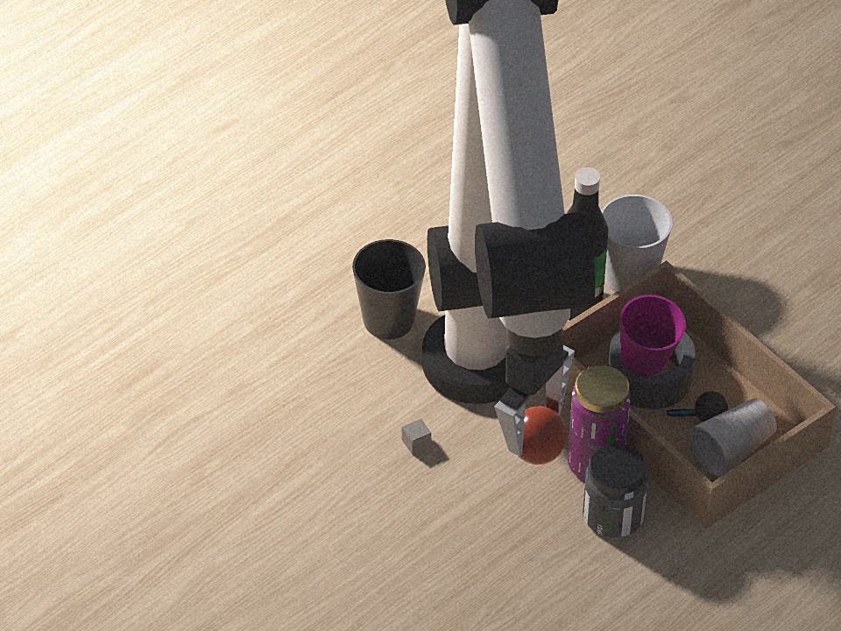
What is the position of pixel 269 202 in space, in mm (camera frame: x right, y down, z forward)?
(-193, -145, 4312)

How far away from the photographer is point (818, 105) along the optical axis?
4.438 metres

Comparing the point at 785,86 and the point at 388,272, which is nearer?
the point at 388,272

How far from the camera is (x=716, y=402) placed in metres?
4.041

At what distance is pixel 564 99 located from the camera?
4.440 metres

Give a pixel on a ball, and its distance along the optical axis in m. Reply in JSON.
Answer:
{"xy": [710, 405], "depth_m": 4.040}

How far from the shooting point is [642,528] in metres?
3.972

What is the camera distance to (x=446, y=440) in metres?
4.056

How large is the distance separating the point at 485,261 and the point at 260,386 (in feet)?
2.203

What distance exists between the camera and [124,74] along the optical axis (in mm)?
4460

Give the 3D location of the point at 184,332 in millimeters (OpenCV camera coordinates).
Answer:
(-292, 21, 4164)

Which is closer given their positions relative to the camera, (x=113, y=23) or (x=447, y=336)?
(x=447, y=336)

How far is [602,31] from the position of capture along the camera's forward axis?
178.18 inches

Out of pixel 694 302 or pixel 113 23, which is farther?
pixel 113 23

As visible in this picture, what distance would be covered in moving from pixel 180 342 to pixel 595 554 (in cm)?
59.5

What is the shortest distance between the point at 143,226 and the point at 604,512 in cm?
75.3

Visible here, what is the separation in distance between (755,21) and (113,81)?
34.13 inches

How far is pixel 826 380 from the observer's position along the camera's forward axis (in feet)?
13.534
